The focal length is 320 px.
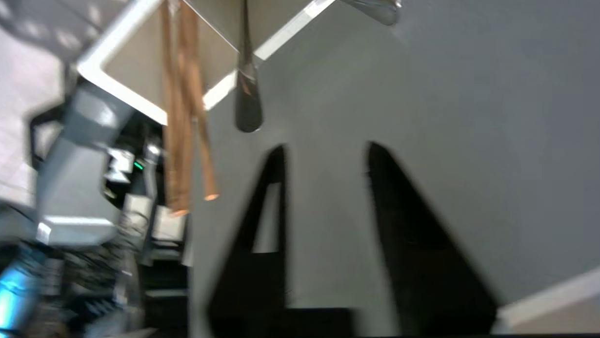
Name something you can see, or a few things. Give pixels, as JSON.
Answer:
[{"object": "chopsticks", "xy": [186, 119]}, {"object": "grey spoon", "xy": [246, 95]}]

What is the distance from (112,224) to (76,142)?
0.239m

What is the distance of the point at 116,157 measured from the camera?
2.294 ft

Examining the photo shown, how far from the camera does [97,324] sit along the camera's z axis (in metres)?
1.285

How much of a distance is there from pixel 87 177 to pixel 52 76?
0.867 ft

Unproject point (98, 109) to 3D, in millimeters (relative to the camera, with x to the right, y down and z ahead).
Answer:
(-376, -110, 590)

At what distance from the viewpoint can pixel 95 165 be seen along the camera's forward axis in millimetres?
657

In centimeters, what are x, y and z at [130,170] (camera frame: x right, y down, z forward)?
(-39.6, 0.3, 74.0)

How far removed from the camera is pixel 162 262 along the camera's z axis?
714mm

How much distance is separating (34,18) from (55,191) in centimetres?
34.9

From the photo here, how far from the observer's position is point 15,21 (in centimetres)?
62.8

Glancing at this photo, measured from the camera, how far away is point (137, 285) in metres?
0.596

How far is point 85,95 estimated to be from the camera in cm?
57.4

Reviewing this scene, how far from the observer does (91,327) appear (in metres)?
1.277

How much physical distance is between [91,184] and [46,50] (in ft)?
1.000
